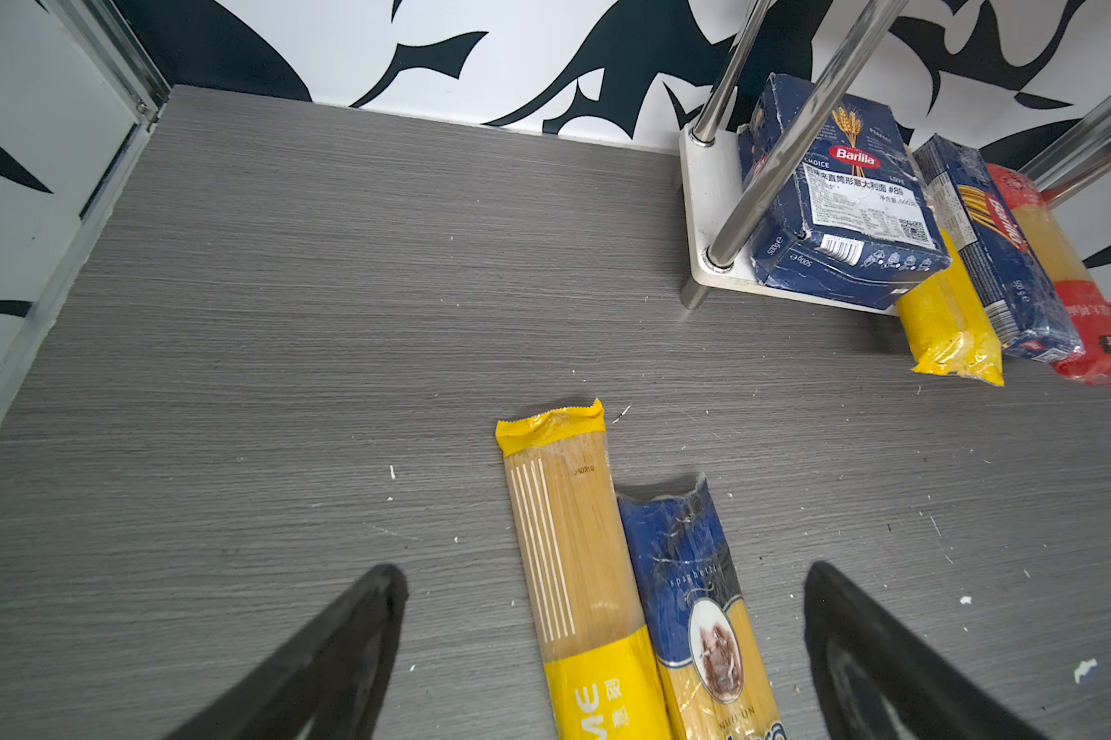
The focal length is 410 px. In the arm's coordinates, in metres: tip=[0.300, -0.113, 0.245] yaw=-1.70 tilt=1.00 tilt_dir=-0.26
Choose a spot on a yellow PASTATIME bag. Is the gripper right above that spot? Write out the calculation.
Yellow PASTATIME bag: pixel (589, 618)
Where the gripper would land: (529, 603)
Offset right in the picture ≈ 0.037 m
Offset up in the picture ≈ -0.008 m
Picture right, in the arm's axes = (cos(yaw), sin(yaw)) = (cos(-1.70), sin(-1.70)) = (-0.129, -0.992)
Picture up, in the arm's axes = (-sin(yaw), cos(yaw)) = (0.992, -0.129)
Move = offset right × picture right + offset up × picture up = 0.037 × (-0.129, -0.992) + (-0.008) × (0.992, -0.129) = (-0.013, -0.036) m
New position = tip + move = (0.300, -0.113) + (-0.013, -0.036) = (0.287, -0.149) m
Distance to move = √((-0.013)² + (-0.036)²) = 0.038 m
Lined up (within 0.02 m)? 0.038 ≥ 0.02, so no
